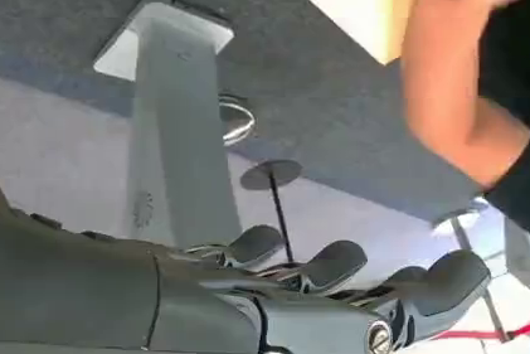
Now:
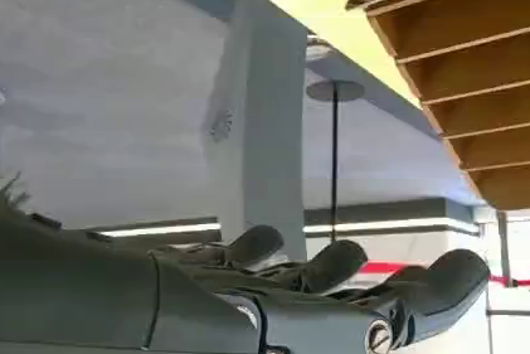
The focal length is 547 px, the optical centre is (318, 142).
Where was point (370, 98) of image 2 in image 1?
[311, 176]
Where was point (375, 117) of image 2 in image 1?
[322, 198]
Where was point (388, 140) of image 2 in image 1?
[340, 220]
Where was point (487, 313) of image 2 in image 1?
out of view
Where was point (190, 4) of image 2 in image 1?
[90, 107]
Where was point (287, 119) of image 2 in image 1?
[214, 183]
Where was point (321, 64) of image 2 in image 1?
[245, 144]
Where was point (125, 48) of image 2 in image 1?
[36, 178]
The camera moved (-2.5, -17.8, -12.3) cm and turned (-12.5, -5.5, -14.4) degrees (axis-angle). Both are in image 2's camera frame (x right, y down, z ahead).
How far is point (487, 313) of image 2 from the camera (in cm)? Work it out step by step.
In image 1: out of view, so can't triangulate
Estimated depth ≈ 494.4 cm
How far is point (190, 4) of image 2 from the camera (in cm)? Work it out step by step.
In image 1: (90, 107)
Lens distortion: small
Corrected for the turn = (90, 107) rotated by (12.5, 5.5, 14.4) degrees = (171, -63)
Parallax in y = -63 − 4 = -67 px
Pixels from centre = -63 − 142 = -205 px
Depth = (focal length × move down − pixels from centre × move ahead) / parallax = (547 × (-17.8) − (-205) × (-12.3)) / (-67) = (-9736.6 − 2521.5) / (-67) = -12258.1 / (-67) = 183.0 cm
